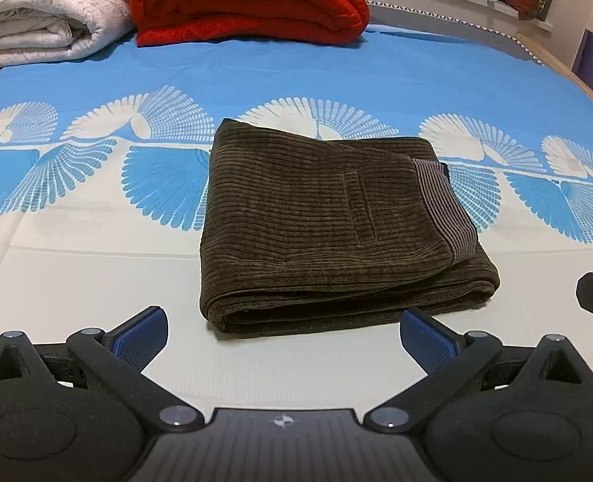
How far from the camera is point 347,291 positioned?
30.3 cm

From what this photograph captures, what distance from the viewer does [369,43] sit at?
0.85 metres

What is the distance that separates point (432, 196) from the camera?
37.9 centimetres

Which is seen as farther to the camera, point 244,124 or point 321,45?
point 321,45

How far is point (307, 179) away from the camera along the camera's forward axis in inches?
15.82

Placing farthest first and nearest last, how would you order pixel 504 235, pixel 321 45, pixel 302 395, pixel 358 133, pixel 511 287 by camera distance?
pixel 321 45
pixel 358 133
pixel 504 235
pixel 511 287
pixel 302 395

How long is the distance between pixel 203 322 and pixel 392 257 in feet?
0.63

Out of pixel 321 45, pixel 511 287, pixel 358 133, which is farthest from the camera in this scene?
pixel 321 45

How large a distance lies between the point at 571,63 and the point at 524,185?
115.8 cm

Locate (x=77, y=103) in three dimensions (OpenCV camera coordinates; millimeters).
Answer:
(-429, -265, 572)

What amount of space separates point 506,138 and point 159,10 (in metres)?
0.83

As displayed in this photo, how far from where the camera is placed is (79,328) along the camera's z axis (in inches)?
12.39

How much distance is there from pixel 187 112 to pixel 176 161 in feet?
0.43

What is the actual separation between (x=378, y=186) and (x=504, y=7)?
1387 millimetres

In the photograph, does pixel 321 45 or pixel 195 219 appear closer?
pixel 195 219

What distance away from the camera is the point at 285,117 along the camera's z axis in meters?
0.58

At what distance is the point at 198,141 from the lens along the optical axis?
20.35 inches

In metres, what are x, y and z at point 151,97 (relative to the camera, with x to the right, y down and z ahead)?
(-0.267, -0.262, 0.588)

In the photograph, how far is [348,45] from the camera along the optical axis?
2.717 ft

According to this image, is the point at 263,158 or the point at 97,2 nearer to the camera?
the point at 263,158

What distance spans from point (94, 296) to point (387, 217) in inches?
12.78

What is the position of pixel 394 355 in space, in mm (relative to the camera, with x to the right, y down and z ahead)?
(96, 112, 330)

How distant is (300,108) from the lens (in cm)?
60.1
